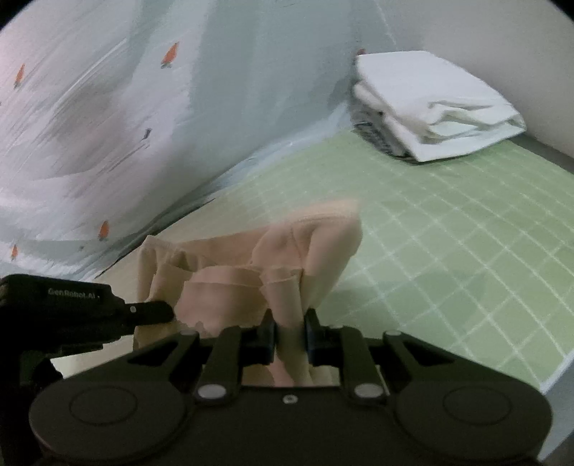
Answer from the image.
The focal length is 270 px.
The spot at column 313, row 360 lies at roughly 89 millimetres from the camera.
From where the picture was taken, the spot at column 172, row 101 is about 498 millimetres away.
The camera is separated from the spot at column 315, row 123 by 666 millimetres.
The distance between the lens and the spot at column 177, row 188 is 629 millimetres.
Judging by eye, the spot at column 250, row 72 is 524 millimetres from the camera.
